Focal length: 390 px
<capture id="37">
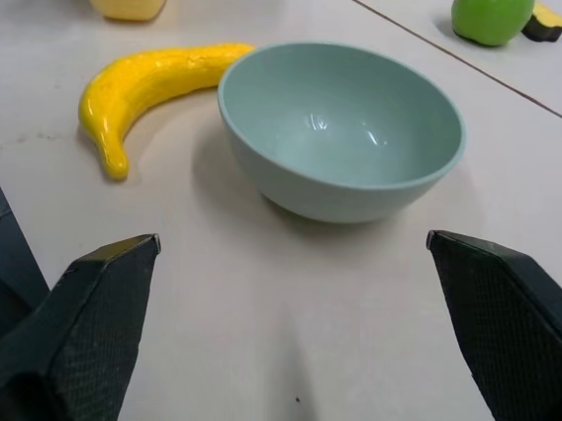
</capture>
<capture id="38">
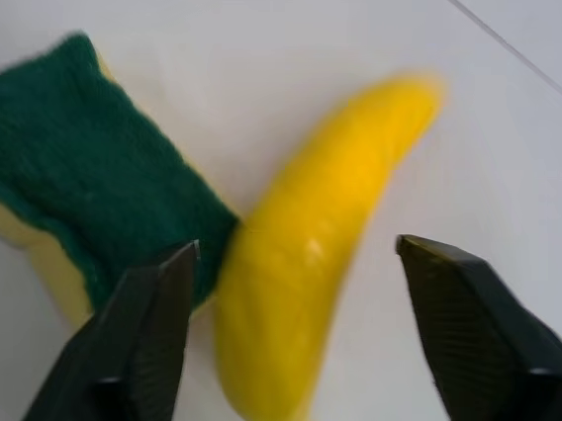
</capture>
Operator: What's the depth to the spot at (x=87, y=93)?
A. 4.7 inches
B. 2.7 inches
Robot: A. 4.7 inches
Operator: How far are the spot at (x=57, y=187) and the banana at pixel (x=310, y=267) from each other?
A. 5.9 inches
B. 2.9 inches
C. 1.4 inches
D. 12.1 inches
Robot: B. 2.9 inches
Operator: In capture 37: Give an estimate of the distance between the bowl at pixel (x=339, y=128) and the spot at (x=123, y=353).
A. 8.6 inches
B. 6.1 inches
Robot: A. 8.6 inches
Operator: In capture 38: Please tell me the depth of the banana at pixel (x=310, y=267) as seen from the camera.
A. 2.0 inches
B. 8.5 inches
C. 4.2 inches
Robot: C. 4.2 inches
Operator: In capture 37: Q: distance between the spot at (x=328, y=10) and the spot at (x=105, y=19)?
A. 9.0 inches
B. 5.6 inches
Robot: A. 9.0 inches
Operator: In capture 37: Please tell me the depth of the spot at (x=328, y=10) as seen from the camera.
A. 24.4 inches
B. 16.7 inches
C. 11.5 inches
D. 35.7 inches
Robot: B. 16.7 inches
